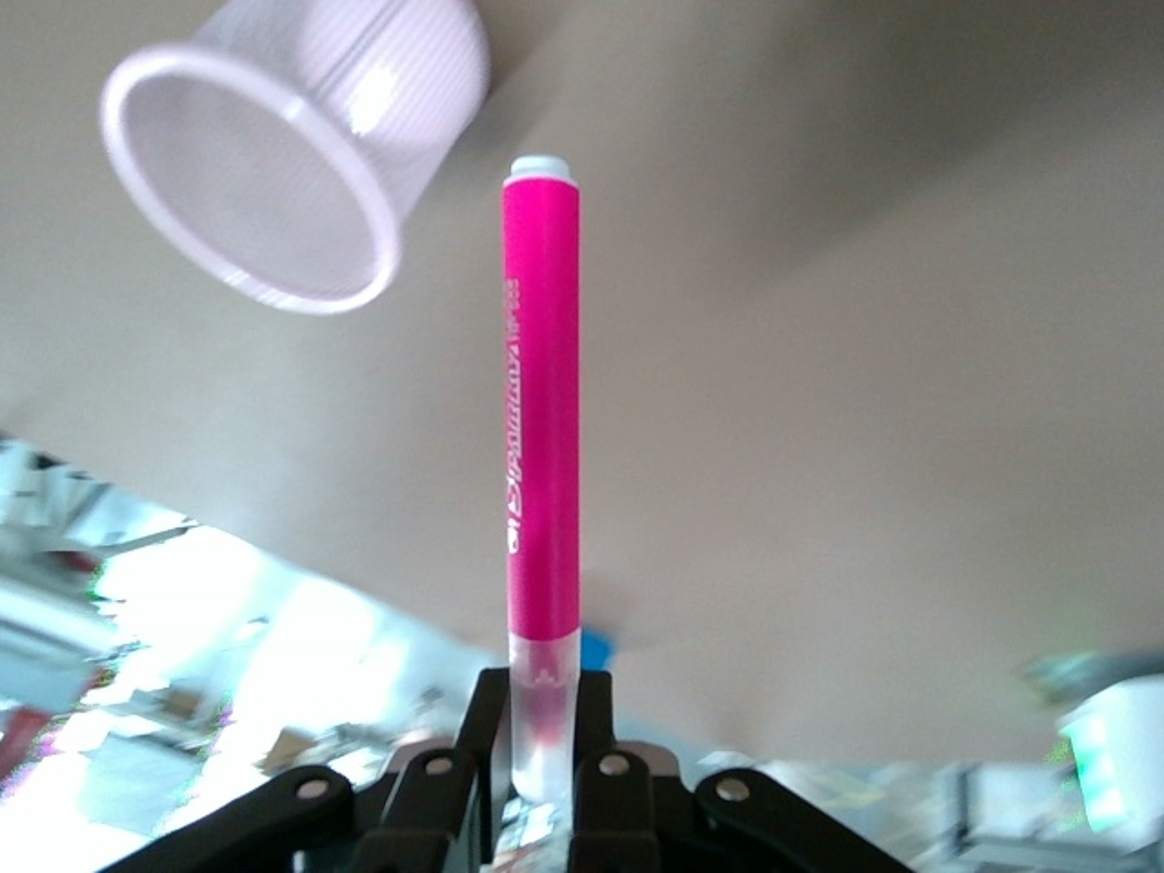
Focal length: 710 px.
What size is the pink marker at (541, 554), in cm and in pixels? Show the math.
Physical size ≈ 12.9 cm
Opposite edges: (541, 157), (541, 802)
Size in the image = 802 − 157 = 645 px
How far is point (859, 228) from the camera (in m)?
0.278
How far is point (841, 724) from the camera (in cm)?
79.4
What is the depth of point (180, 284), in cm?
41.6
